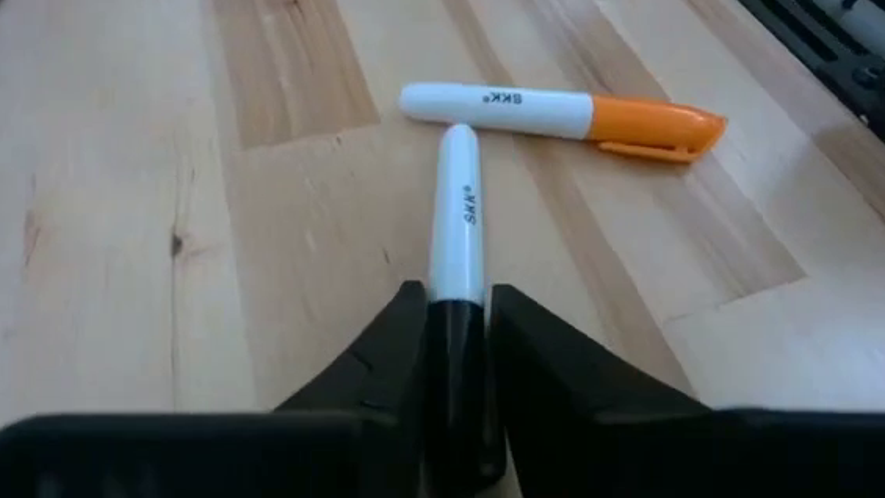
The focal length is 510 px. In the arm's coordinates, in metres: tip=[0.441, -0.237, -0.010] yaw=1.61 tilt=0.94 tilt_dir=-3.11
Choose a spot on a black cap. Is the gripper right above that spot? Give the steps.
Black cap: pixel (455, 360)
Spot straight below the gripper: (462, 312)
Error right in the picture: about -0.004 m
Error up in the picture: about -0.015 m
Picture right, in the arm's axes = (cos(yaw), sin(yaw)) = (cos(1.61), sin(1.61)) = (-0.039, 0.999)
Picture up, in the arm's axes = (-sin(yaw), cos(yaw)) = (-0.999, -0.039)
Move = error right * picture right + error up * picture up = -0.004 * (-0.039, 0.999) + (-0.015) * (-0.999, -0.039) = (0.015, -0.003) m
Target = tip + move = (0.441, -0.237) + (0.015, -0.003) = (0.456, -0.240) m
Length of the move = sqrt(0.015^2 + (-0.003)^2) = 0.015 m
Lined up (within 0.02 m)? 0.015 < 0.02, so yes
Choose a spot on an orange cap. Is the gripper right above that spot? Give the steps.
Orange cap: pixel (650, 122)
Spot straight below the gripper: (462, 312)
Error right in the picture: about 0.047 m
Error up in the picture: about 0.042 m
Picture right, in the arm's axes = (cos(yaw), sin(yaw)) = (cos(1.61), sin(1.61)) = (-0.039, 0.999)
Picture up, in the arm's axes = (-sin(yaw), cos(yaw)) = (-0.999, -0.039)
Move = error right * picture right + error up * picture up = 0.047 * (-0.039, 0.999) + 0.042 * (-0.999, -0.039) = (-0.044, 0.045) m
Target = tip + move = (0.441, -0.237) + (-0.044, 0.045) = (0.397, -0.192) m
Length of the move = sqrt((-0.044)^2 + 0.045^2) = 0.063 m
Lined up (within 0.02 m)? 0.063 >= 0.02, so no
